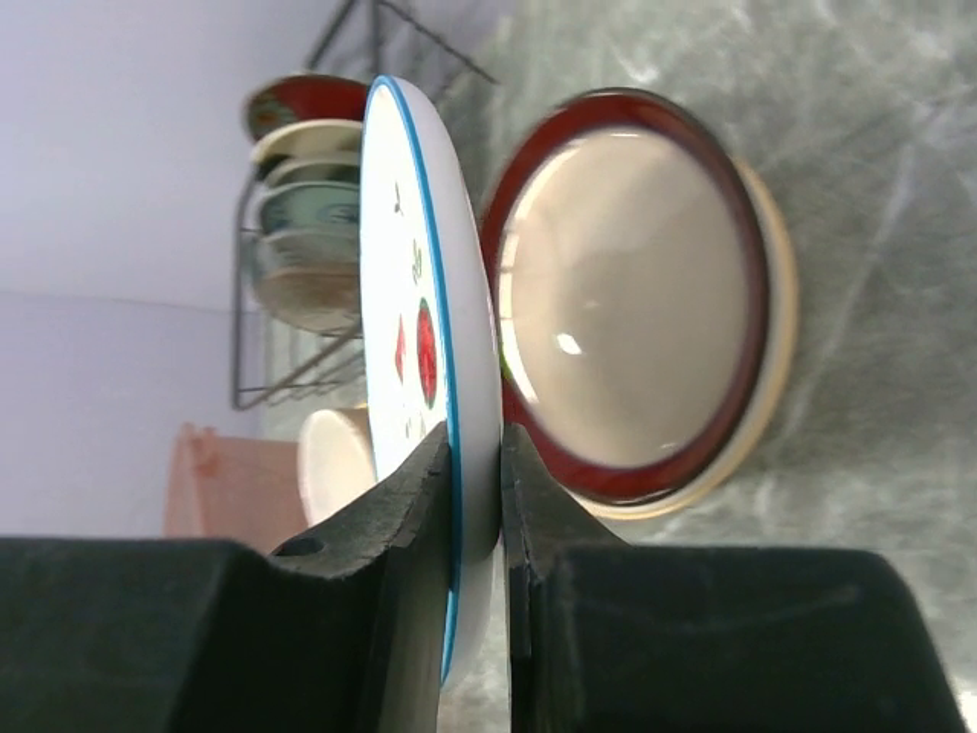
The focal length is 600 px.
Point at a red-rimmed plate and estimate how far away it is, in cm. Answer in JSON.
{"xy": [643, 278], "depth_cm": 28.8}
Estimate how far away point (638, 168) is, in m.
0.27
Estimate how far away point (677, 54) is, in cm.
32.4
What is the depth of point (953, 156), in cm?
21.5
